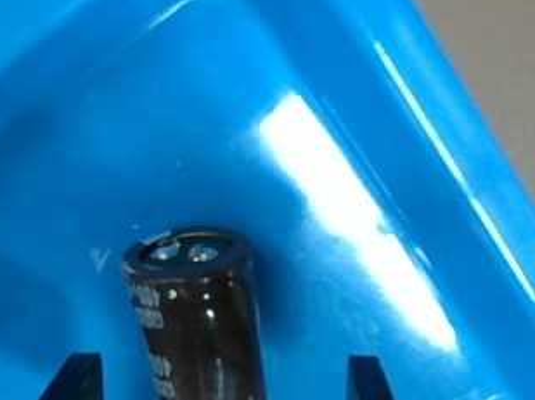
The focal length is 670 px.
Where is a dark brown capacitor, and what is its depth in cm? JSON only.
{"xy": [187, 276], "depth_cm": 14.0}
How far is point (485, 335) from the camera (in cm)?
18.2
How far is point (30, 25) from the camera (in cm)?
12.1
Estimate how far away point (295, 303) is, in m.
0.175
